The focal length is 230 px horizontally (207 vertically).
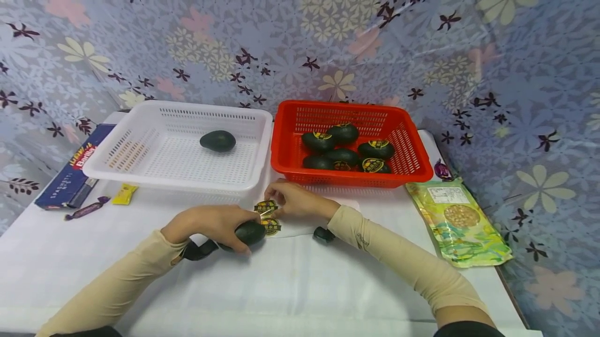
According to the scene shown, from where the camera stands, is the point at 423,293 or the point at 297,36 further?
the point at 297,36

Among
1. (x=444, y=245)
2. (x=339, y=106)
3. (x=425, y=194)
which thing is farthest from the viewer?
(x=339, y=106)

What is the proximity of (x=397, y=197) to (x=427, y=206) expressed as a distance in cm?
6.6

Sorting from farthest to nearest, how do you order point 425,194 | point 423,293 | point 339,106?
point 339,106, point 425,194, point 423,293

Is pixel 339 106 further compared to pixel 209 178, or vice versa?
pixel 339 106

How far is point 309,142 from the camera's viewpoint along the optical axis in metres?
0.598

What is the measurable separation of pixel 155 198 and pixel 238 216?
253mm

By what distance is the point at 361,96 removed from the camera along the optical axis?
62.6cm

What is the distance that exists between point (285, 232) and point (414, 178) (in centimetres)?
30.4

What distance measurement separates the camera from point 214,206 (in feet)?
1.221

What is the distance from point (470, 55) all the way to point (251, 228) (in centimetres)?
61.9

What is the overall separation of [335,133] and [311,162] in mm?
139

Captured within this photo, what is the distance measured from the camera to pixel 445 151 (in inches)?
26.23

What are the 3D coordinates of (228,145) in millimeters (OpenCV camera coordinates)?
(-172, -67, 600)

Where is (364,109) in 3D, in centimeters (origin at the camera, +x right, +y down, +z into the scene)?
(19.9, -18.0, 63.2)

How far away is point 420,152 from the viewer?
51.9cm

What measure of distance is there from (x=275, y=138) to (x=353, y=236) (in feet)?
0.922

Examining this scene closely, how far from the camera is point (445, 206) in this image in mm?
501

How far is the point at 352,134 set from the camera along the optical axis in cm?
61.6

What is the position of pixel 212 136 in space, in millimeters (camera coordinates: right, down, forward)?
(-208, -90, 583)

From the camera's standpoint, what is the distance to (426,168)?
48.5cm

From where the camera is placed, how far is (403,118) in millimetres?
602

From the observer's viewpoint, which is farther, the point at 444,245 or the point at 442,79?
the point at 442,79
